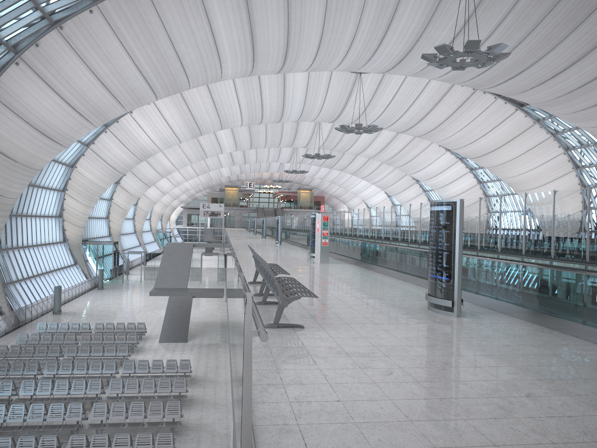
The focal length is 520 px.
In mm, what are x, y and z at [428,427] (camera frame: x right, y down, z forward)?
(918, 1442, 3659)

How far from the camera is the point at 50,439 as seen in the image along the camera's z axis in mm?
12983

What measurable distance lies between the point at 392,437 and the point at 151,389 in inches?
654

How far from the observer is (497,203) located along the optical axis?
1209cm

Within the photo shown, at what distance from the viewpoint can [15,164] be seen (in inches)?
1116

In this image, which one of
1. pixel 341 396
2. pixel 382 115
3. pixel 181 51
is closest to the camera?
pixel 341 396

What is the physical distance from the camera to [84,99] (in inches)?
1098

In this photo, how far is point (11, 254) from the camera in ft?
113

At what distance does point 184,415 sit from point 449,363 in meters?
13.6

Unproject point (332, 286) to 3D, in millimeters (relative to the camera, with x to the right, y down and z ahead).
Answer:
(782, 1436, 11849)

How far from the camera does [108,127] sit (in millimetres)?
42420

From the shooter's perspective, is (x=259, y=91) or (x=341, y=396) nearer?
(x=341, y=396)

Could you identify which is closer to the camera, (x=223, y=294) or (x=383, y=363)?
(x=383, y=363)

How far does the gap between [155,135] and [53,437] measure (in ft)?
118

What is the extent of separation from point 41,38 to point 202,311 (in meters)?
20.1

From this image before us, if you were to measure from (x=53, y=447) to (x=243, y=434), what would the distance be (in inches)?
501

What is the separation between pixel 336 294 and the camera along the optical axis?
413 inches

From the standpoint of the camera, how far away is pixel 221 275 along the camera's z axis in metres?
53.2

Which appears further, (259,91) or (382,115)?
(382,115)

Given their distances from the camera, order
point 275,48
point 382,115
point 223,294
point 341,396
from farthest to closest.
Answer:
point 382,115 > point 275,48 > point 223,294 > point 341,396

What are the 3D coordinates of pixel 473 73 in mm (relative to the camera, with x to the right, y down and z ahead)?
(11536, -9886, 34045)

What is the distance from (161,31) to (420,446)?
2642 cm

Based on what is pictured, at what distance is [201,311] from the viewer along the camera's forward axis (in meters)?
36.8
